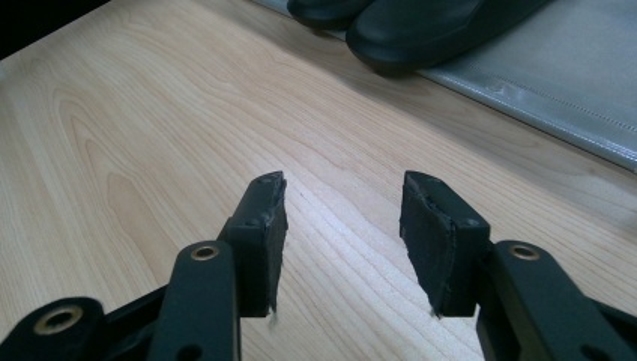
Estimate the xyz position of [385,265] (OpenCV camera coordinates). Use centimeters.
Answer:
(3.9, 4.9, 18.8)

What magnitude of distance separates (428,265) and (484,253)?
1.6 cm

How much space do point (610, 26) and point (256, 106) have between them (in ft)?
0.949

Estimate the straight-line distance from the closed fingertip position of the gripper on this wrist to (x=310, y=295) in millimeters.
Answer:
96

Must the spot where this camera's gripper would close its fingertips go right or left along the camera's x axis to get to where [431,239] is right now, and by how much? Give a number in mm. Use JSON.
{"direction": "right", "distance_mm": 21}

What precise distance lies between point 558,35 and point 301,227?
0.254 meters

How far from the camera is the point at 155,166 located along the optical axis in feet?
0.874

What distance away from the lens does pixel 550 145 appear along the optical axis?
21.1cm

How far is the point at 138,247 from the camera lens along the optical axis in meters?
0.225

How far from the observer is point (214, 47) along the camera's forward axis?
0.348 m

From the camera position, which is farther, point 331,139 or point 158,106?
point 158,106

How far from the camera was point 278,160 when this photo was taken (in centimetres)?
24.5

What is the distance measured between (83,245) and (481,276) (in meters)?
0.264

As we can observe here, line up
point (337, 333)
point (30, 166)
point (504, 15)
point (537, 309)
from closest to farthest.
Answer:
1. point (537, 309)
2. point (337, 333)
3. point (504, 15)
4. point (30, 166)

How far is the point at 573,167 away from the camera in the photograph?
0.199 m

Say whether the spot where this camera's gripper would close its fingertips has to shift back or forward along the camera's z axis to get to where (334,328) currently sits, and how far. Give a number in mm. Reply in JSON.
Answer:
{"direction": "forward", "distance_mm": 62}

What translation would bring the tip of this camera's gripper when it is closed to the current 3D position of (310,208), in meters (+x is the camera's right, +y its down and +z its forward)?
(-0.014, 0.012, 0.105)

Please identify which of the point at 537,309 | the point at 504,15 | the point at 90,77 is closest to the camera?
the point at 537,309

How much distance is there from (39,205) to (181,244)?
0.475ft

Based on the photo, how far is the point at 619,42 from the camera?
0.797ft

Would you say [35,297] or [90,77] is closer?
[35,297]

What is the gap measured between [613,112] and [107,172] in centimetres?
37.6

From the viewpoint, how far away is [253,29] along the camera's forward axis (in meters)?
0.354

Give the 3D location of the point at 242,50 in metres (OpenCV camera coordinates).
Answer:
(-0.077, -0.133, 0.335)

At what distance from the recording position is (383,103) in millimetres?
258

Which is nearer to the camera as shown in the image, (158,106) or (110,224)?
(110,224)

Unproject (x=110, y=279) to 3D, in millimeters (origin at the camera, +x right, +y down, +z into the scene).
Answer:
(-138, 66, 216)
